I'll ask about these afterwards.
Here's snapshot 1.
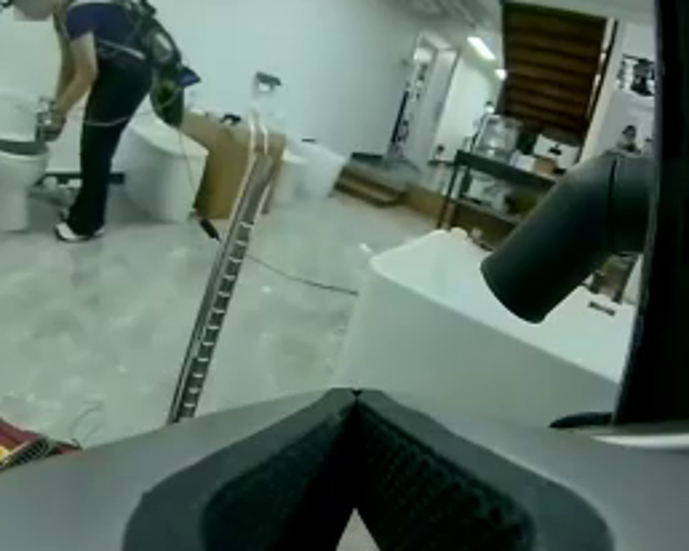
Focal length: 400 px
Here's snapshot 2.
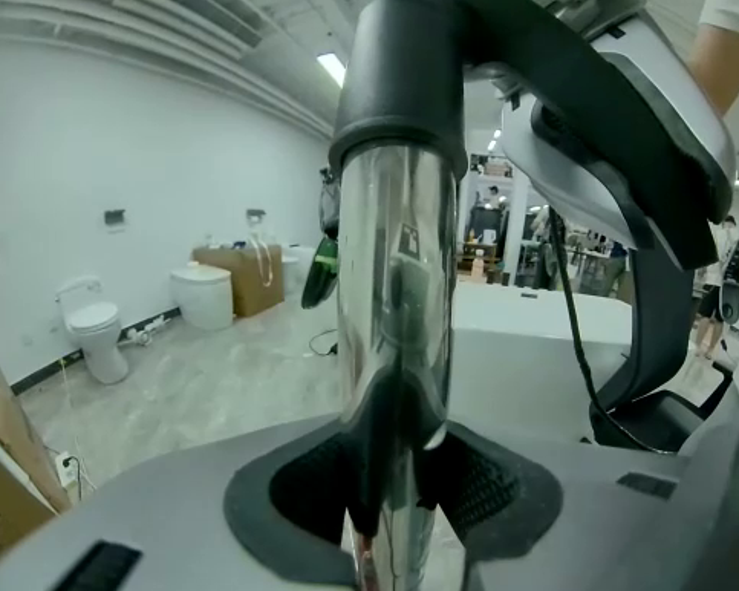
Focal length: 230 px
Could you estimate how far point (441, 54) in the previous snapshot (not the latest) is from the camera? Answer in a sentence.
Its depth is about 4.54 metres.
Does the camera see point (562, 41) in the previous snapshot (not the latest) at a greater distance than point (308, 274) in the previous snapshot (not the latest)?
yep
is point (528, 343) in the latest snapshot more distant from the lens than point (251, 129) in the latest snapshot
nope
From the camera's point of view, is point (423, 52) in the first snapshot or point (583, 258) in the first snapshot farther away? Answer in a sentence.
Point (423, 52) in the first snapshot sits farther back.
